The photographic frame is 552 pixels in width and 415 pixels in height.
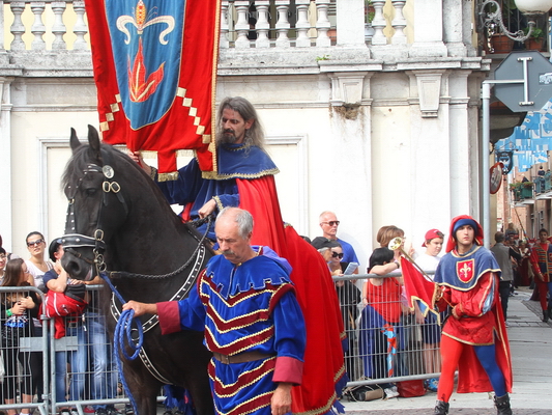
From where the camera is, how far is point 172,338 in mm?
6161

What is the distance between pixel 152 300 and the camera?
6.29 meters

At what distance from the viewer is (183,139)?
7.47m

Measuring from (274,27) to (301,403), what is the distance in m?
8.06

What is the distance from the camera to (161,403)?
1127 centimetres

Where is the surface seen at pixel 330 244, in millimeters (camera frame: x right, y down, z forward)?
(604, 404, 12197)

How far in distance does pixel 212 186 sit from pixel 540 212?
64.5 metres

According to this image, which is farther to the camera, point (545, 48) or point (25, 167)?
point (545, 48)

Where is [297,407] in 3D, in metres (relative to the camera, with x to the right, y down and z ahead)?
(0.12, 1.11, 6.22)

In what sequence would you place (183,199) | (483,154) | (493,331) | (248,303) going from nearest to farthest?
1. (248,303)
2. (183,199)
3. (493,331)
4. (483,154)

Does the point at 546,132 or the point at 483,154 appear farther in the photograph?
the point at 546,132

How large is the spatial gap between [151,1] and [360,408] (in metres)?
4.85

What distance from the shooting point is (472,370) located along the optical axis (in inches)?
403

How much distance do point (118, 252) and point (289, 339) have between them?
119cm

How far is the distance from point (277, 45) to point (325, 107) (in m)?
0.96

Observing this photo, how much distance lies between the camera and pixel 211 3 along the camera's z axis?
8.13 metres

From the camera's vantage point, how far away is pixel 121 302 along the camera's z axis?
6.33m

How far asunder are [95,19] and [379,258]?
5.04m

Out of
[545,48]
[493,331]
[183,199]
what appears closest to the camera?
[183,199]

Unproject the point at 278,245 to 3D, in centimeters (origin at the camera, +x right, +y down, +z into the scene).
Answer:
(1, 23, 667)

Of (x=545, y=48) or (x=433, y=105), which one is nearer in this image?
(x=433, y=105)

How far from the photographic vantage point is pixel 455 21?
13.6 metres

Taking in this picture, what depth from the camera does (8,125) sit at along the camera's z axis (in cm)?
1330
